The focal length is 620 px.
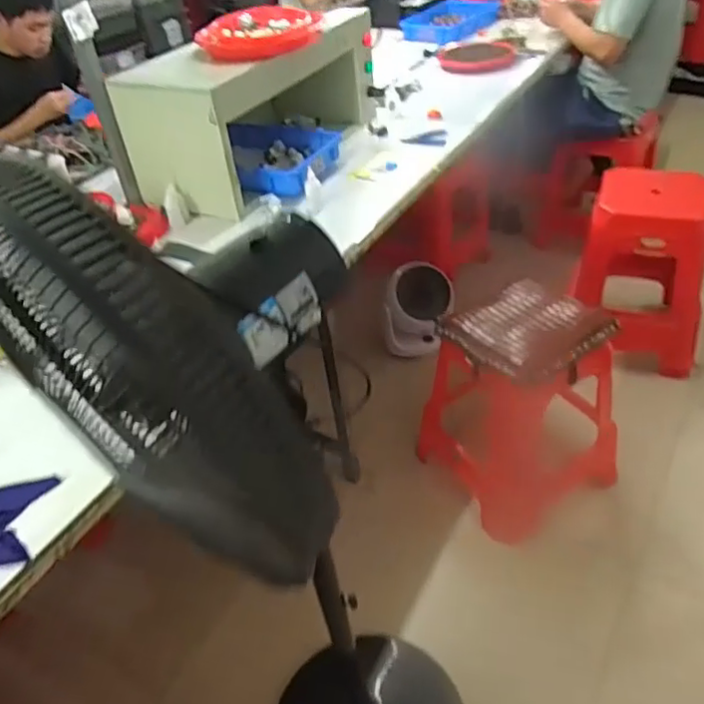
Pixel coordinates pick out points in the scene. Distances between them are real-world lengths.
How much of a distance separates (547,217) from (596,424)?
1.275 metres

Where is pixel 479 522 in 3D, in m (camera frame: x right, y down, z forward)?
(0.347, 0.463, 1.692)

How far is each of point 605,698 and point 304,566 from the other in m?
1.422

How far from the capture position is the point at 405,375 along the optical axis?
226.5 centimetres

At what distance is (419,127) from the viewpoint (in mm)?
1798

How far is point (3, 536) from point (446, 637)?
4.009 feet

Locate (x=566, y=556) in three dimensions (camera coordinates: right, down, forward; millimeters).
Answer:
(586, 559, 1693)

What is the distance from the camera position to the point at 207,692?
204.3cm

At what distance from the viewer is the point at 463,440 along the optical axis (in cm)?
168.3

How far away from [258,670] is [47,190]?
2088 millimetres

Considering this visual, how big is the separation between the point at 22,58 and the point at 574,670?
2.487m

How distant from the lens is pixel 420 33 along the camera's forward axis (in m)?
2.509

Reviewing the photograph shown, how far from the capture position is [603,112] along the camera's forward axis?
2.345 metres

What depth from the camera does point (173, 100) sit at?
1472mm

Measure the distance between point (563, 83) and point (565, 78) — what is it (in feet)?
0.057

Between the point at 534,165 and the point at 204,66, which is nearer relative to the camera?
the point at 204,66

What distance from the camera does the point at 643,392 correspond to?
1.989 metres

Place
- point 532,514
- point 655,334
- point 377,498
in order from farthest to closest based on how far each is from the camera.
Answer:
point 655,334, point 377,498, point 532,514

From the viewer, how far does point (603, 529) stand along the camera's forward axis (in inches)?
66.59

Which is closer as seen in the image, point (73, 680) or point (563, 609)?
point (563, 609)

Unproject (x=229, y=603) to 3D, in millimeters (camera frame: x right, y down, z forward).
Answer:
(-413, 853, 2104)

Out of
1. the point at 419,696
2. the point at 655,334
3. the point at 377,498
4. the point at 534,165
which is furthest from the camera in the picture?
the point at 534,165

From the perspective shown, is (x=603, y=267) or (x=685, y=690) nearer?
(x=685, y=690)
